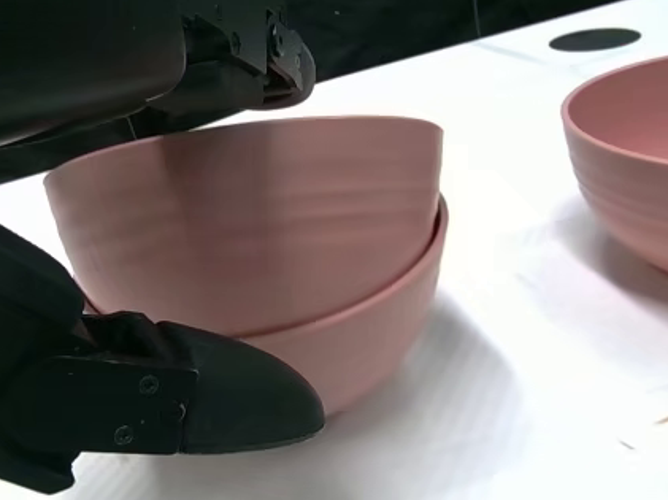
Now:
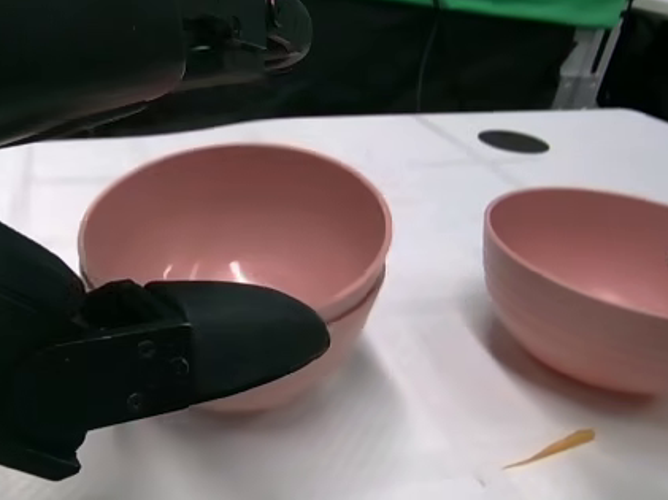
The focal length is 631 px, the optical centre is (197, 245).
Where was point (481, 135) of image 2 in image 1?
[554, 43]
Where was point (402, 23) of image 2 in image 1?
out of view
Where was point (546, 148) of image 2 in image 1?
[637, 36]
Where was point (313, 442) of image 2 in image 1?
[394, 430]
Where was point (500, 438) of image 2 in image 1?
[644, 384]
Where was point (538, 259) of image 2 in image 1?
[649, 153]
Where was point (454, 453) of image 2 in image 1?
[583, 414]
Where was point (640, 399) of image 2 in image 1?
out of view
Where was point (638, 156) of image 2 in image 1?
out of view
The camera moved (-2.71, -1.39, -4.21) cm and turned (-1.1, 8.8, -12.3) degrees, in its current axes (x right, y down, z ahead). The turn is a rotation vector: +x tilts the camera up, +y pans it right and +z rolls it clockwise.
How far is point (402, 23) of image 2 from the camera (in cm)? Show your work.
Match in image 1: out of view, so can't triangulate
Depth ≈ 89.6 cm
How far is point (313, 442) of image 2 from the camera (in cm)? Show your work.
Match in image 1: (394, 430)
Lens distortion: small
Without the rotation = (394, 430) rotated by (1.1, -8.8, 12.3) degrees = (251, 438)
Parallax in x = 251 - 313 = -62 px
Pixels from centre = 251 - 197 = 54 px
Depth = (focal length × move right - pixels from centre × move ahead) / parallax = (631 × (-2.71) - 54 × (-4.21)) / (-62) = (-1710.01 - (-227.34)) / (-62) = -1482.67 / (-62) = 23.9 cm
